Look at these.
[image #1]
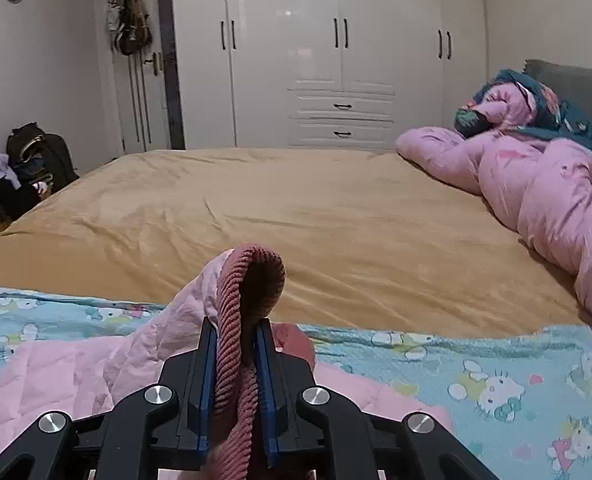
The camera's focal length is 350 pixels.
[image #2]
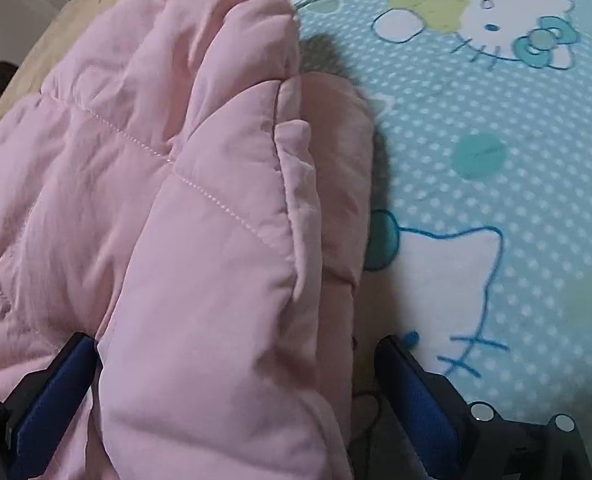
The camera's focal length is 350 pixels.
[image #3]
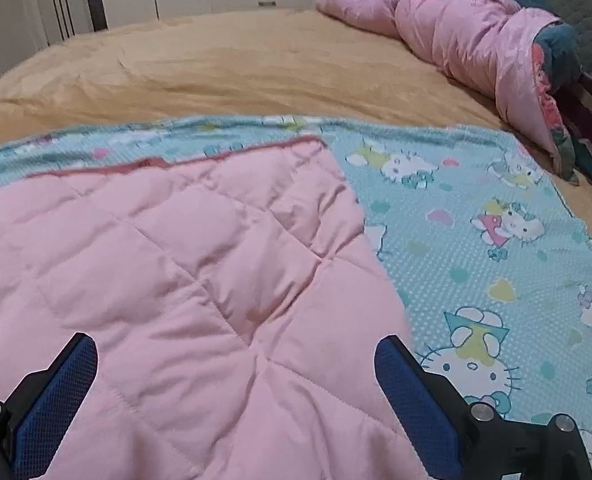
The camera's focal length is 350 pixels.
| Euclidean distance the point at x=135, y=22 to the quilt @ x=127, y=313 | 2.61 m |
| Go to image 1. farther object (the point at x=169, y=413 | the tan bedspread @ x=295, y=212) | The tan bedspread @ x=295, y=212 |
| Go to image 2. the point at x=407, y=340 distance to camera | 0.11 m |
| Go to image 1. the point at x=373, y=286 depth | 0.61 m |
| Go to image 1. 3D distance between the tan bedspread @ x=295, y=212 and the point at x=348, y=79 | 1.76 m |
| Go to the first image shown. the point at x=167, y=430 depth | 0.06 m |
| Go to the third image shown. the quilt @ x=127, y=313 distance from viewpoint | 0.16 m |
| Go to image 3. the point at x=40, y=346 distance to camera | 0.13 m |
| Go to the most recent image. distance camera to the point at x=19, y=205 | 0.21 m |
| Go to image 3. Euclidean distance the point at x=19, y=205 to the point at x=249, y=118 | 0.36 m |
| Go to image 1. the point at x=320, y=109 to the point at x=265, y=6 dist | 0.85 m |
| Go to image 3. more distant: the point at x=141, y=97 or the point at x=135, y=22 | The point at x=135, y=22 |
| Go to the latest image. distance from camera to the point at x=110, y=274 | 0.17 m |
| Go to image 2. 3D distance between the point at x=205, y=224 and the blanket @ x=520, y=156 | 0.12 m |
